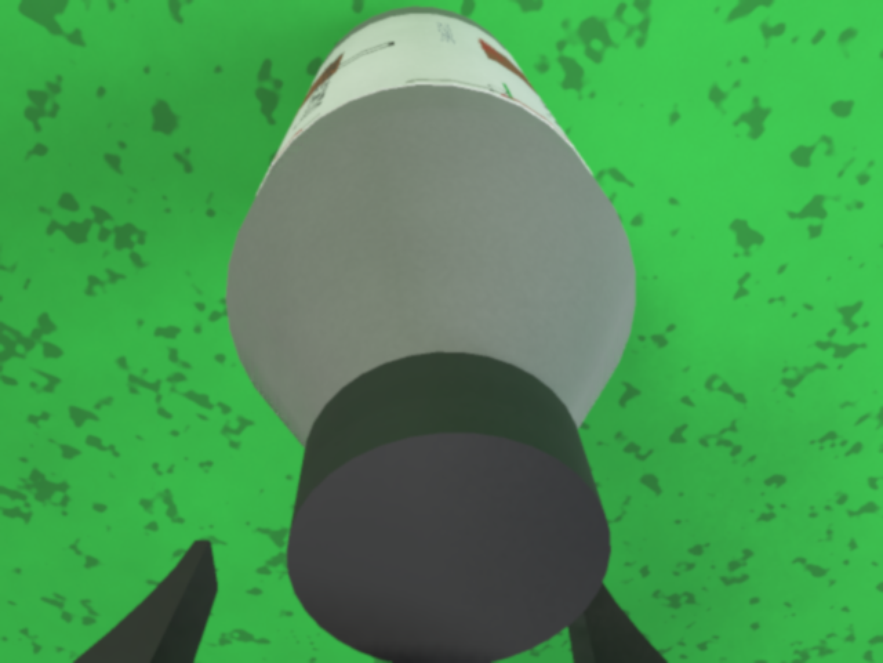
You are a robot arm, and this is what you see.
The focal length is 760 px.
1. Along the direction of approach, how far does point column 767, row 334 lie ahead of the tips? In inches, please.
approximately 4.7in
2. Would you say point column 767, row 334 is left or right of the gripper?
right
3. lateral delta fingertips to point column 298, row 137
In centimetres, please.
1.2cm to the left
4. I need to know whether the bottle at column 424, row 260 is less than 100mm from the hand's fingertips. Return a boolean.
true
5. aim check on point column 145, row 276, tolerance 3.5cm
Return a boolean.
false
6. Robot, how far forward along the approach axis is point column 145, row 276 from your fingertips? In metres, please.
approximately 0.108m
